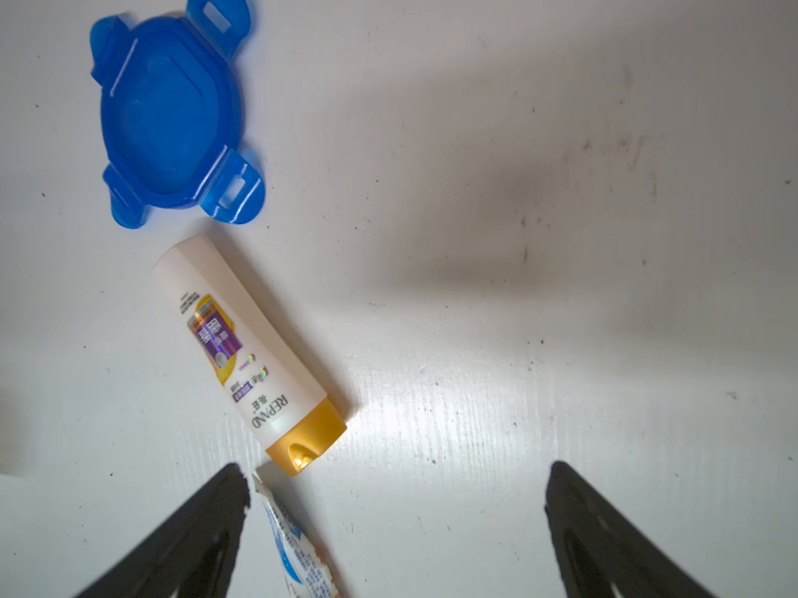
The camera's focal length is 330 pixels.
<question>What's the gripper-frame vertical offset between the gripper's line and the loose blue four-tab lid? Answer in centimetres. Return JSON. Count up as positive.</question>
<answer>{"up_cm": 8.9}</answer>
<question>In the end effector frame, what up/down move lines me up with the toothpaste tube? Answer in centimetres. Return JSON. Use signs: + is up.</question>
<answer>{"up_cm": -11.5}</answer>
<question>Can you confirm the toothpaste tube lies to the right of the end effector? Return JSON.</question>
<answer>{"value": false}</answer>
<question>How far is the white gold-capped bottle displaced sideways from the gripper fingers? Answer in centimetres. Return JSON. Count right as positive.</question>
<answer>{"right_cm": -7.1}</answer>
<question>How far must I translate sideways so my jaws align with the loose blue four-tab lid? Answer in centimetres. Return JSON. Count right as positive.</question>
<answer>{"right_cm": -11.7}</answer>
